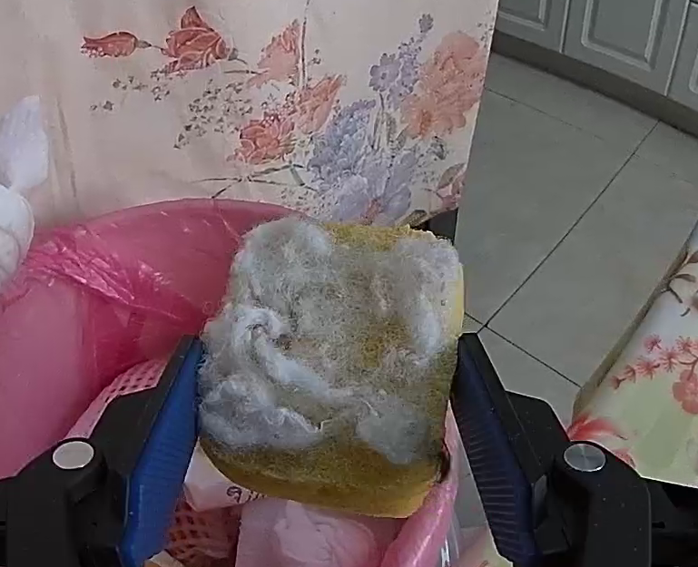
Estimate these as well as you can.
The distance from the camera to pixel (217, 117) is 363 mm.
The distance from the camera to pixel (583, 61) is 1596 mm.
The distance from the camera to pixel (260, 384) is 111 mm.
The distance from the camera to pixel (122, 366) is 337 mm.
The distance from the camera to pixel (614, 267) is 1152 mm.
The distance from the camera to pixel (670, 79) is 1402 mm.
